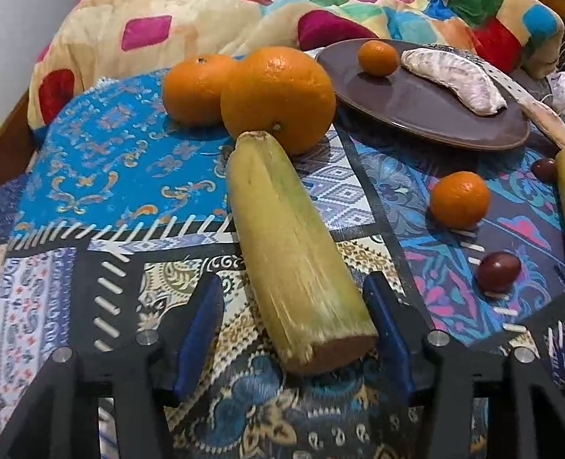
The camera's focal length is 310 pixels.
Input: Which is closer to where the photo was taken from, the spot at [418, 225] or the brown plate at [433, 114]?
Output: The spot at [418, 225]
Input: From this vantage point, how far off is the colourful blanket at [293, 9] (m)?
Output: 0.396 meters
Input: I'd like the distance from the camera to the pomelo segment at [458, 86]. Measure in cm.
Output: 22.2 centimeters
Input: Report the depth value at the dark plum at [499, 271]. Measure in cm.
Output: 11.6 centimeters
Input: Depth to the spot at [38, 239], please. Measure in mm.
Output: 143 millimeters
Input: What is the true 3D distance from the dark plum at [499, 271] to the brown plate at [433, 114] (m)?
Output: 0.146 meters
